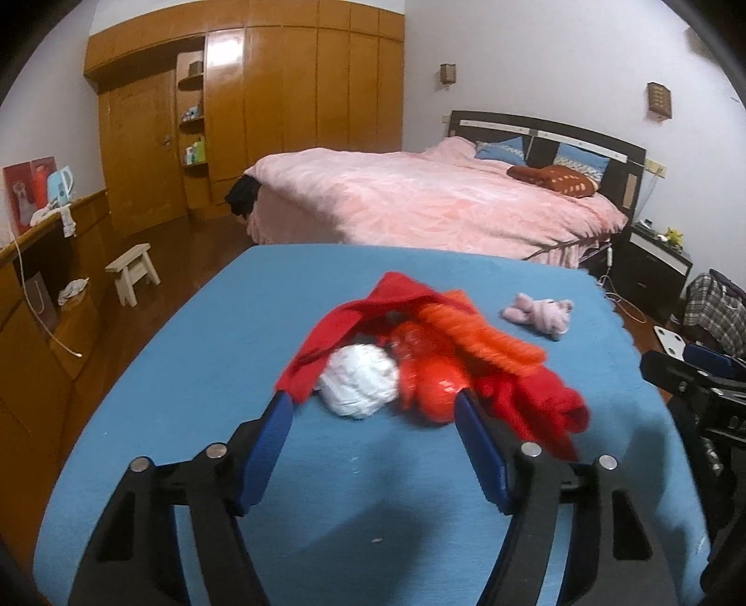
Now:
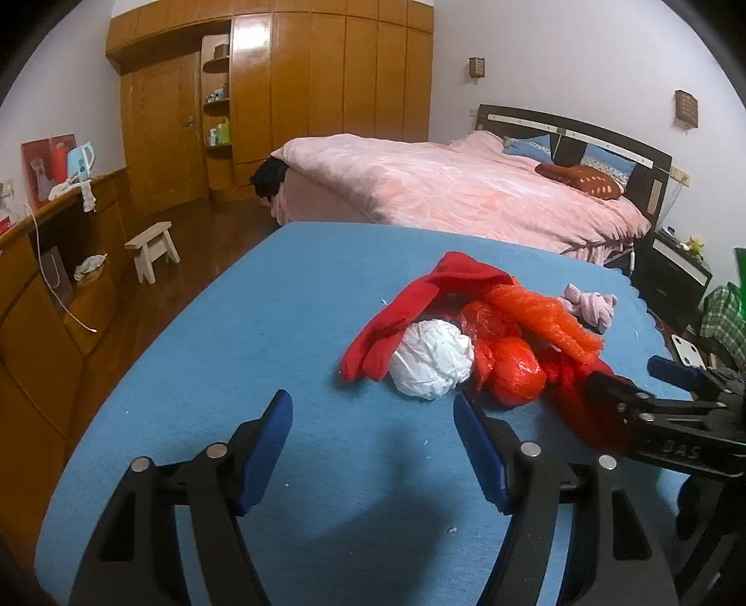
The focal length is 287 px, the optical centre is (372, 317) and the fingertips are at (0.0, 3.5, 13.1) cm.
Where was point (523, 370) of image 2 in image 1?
[443, 390]
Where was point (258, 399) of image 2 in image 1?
[221, 418]
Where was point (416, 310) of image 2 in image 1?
[332, 338]
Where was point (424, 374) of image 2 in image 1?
[349, 395]
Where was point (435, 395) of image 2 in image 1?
[363, 414]
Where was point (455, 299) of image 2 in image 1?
[395, 317]
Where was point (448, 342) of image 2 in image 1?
[367, 366]
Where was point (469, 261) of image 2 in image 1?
[402, 282]
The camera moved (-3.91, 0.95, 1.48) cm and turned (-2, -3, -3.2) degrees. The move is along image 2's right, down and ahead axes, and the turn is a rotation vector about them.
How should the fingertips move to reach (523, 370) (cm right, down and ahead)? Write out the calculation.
In image 1: (443, 390)
Lens distortion: too large to triangulate
Depth ≈ 15.2 cm
Right of the camera ≈ 9.0 cm
Down from the camera ≈ 3.1 cm
From the fingertips = (right, down, depth) − fingertips = (9.0, 3.1, 15.2) − (0.0, 3.5, 13.1) = (9.0, -0.4, 2.1) cm
Is that point where the fingertips would close? no
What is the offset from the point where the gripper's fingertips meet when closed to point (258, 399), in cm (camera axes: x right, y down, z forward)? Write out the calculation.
In image 1: (221, 418)
Lens distortion: too large to triangulate
Depth ≈ 17.8 cm
Right of the camera ≈ -7.8 cm
Down from the camera ≈ 5.5 cm
From the fingertips = (right, down, depth) − fingertips = (-7.8, 5.5, 17.8) − (0.0, 3.5, 13.1) = (-7.8, 2.0, 4.7) cm
Is that point where the fingertips would close? no
